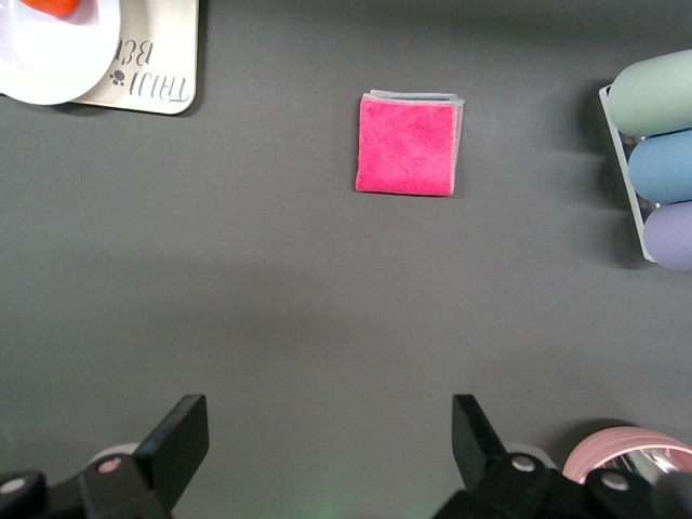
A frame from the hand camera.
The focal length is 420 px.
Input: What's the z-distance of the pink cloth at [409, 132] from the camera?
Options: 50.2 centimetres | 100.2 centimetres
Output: 50.2 centimetres
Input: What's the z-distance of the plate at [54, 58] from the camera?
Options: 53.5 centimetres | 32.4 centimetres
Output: 53.5 centimetres
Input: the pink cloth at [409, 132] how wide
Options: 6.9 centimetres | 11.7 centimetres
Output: 11.7 centimetres
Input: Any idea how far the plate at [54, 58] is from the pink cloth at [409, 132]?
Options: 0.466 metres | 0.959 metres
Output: 0.466 metres
